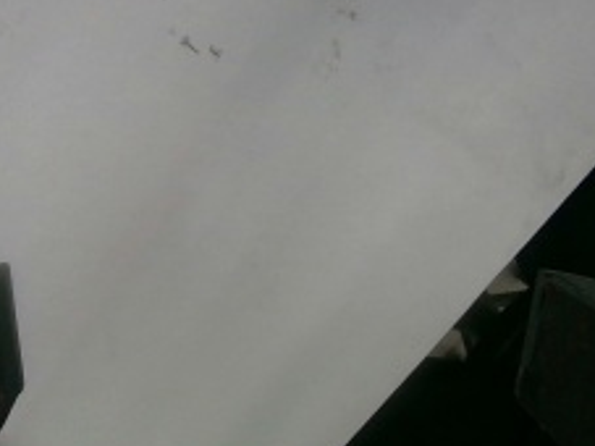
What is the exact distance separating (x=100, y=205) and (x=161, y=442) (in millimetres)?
121

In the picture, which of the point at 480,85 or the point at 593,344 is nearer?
the point at 593,344

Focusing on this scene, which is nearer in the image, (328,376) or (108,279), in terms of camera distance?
(108,279)

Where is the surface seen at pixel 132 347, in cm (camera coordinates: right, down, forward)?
(-7.5, 5.7, 25.0)

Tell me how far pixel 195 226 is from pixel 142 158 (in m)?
0.04

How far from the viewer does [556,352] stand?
93mm

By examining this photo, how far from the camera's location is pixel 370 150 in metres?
0.26

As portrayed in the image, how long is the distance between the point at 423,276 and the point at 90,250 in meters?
0.16

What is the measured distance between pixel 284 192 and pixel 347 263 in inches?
1.88

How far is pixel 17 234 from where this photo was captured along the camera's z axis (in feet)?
0.72

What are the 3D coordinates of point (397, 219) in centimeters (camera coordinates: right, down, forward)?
(4.5, -0.2, 27.7)

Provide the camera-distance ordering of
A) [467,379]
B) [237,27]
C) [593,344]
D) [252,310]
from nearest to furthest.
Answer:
[593,344] → [237,27] → [252,310] → [467,379]

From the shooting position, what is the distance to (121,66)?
21.9 cm

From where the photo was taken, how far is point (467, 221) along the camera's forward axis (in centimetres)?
29.0

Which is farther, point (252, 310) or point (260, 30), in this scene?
point (252, 310)

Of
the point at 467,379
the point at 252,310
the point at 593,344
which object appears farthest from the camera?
the point at 467,379

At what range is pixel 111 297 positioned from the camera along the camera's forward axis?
0.24 meters

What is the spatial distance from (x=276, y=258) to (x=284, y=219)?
0.73 inches

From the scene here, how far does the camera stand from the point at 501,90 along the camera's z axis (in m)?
0.28

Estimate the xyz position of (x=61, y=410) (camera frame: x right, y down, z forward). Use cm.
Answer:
(-10.9, 8.6, 24.5)

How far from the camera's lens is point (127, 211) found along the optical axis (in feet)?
0.77

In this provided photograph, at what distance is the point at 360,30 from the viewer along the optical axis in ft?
0.81

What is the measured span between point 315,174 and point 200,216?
5.5 centimetres
